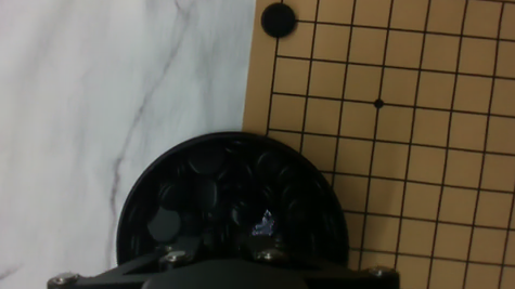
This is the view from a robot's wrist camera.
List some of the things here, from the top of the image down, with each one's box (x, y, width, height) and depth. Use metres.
1. black go stone: [261, 3, 36, 35], 0.306 m
2. black round bowl: [117, 132, 232, 132], 0.275 m

